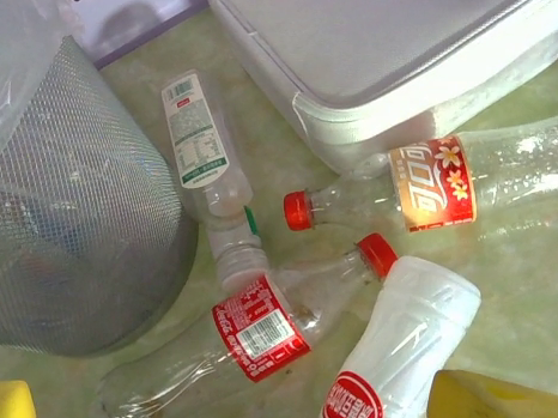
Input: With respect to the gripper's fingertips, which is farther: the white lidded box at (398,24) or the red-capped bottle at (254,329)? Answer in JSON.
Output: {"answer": "white lidded box"}
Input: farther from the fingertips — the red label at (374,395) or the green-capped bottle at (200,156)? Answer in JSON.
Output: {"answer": "green-capped bottle"}
